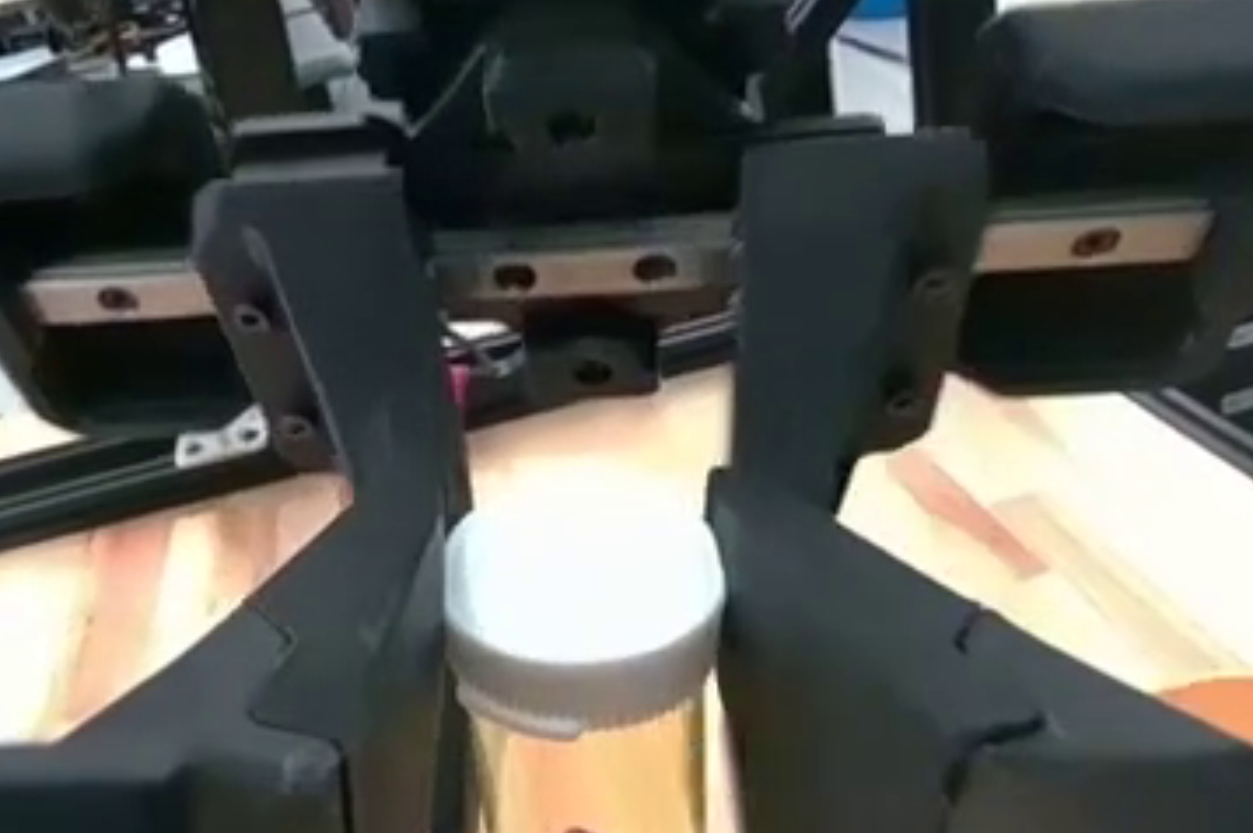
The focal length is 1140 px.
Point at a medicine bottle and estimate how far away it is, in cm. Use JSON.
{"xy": [586, 572], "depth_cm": 9.6}
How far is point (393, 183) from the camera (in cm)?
13.9
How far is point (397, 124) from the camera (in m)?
0.157
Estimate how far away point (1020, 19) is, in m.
0.142
